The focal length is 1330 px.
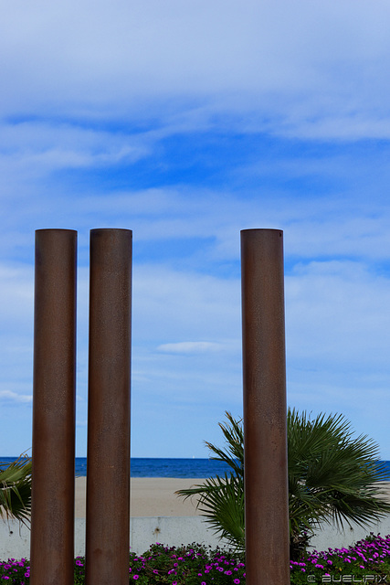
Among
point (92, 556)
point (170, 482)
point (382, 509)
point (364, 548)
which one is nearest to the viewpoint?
point (92, 556)

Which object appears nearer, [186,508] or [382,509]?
[382,509]

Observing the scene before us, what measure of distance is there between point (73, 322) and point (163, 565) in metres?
4.19

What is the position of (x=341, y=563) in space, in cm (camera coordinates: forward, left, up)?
(1541, -169, -313)

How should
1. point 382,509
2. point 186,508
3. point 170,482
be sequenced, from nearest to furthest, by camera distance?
point 382,509 → point 186,508 → point 170,482

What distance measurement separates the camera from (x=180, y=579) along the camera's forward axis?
14211mm

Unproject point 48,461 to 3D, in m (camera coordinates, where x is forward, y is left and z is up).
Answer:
(11.72, 1.28, -1.48)

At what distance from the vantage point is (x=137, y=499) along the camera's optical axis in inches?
1633

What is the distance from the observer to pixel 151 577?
14.4m

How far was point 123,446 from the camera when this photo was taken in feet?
38.8

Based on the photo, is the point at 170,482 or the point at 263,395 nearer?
the point at 263,395

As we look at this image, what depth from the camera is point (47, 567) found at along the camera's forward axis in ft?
38.3

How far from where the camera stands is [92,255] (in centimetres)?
1218

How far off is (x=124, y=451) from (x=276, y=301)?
6.29ft

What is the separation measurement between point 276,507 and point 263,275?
81.6 inches

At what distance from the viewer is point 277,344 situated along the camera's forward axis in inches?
473

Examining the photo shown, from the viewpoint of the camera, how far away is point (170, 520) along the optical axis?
17828 mm

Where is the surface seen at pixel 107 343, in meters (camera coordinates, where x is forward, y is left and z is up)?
(11.87, 0.78, -0.45)

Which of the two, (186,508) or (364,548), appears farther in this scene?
(186,508)

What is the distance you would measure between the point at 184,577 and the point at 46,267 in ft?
13.4

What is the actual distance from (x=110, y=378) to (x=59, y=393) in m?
0.47

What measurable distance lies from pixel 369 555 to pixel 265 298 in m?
5.94

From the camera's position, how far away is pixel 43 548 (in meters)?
11.7
